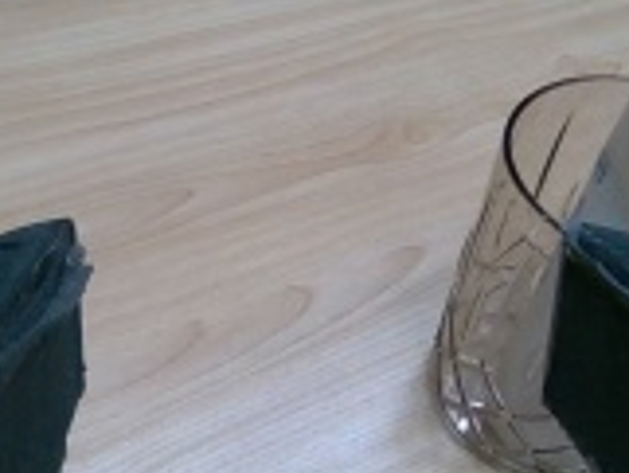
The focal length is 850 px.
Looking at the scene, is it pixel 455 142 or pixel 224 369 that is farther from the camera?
pixel 455 142

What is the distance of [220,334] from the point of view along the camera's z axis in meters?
0.290

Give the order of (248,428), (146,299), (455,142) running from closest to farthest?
(248,428) → (146,299) → (455,142)

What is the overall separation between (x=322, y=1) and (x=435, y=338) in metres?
0.223

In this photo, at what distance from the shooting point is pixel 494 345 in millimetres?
239

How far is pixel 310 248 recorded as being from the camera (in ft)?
1.054

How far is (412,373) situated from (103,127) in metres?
0.166

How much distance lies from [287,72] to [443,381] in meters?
0.181

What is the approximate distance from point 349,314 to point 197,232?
0.217ft

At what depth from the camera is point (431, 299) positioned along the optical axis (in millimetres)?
312

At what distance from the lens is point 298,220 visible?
1.086 feet

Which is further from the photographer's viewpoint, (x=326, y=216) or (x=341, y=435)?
(x=326, y=216)

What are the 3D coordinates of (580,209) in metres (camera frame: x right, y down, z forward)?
(0.065, -0.007, 0.217)

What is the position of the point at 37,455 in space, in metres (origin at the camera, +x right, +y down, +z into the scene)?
(-0.027, 0.021, 0.079)

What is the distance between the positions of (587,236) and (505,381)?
0.151 meters

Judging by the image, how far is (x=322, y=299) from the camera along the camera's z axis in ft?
1.002

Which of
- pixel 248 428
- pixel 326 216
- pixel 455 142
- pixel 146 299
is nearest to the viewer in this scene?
pixel 248 428

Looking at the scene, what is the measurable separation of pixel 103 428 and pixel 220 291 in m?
0.067

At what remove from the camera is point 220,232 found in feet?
1.055

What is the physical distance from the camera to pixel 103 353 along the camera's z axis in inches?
10.91

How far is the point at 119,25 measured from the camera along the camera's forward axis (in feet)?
1.324

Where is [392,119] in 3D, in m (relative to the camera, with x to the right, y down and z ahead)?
(0.033, -0.052, 0.381)
